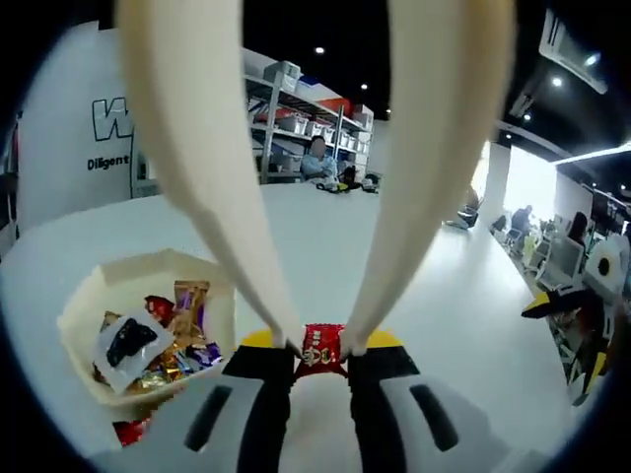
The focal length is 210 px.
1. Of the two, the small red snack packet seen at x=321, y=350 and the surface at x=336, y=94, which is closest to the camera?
small red snack packet seen at x=321, y=350
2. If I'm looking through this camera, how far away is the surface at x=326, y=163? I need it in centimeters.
222.9
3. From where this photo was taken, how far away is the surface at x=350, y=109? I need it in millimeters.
3795
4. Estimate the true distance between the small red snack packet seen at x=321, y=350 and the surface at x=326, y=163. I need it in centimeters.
231.1
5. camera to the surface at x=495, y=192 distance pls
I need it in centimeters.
349.1
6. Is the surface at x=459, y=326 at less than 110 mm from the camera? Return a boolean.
False
